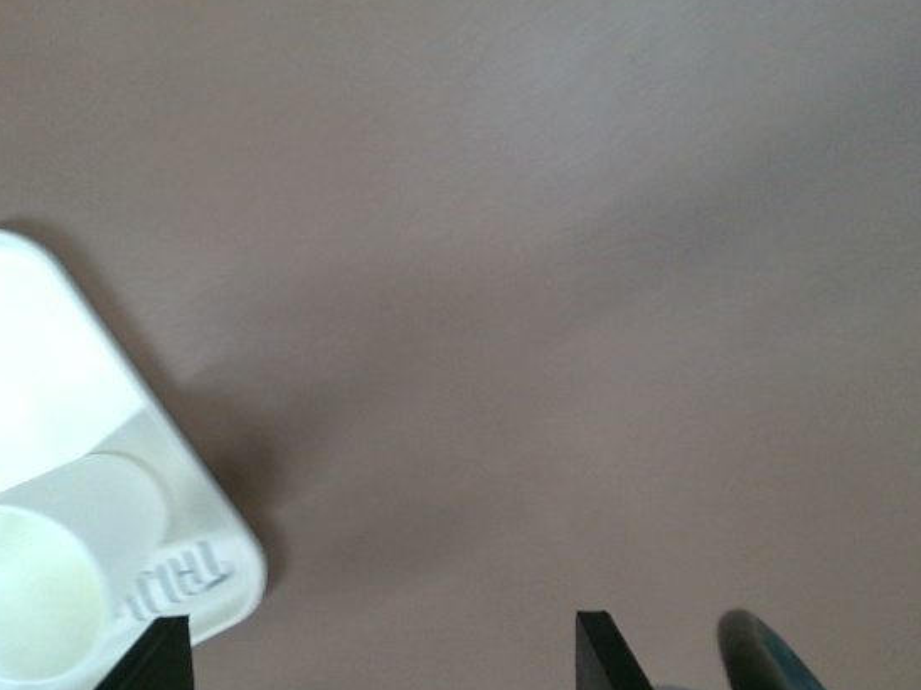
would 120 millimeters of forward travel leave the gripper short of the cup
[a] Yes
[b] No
[b] No
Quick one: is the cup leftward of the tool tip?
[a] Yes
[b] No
[a] Yes
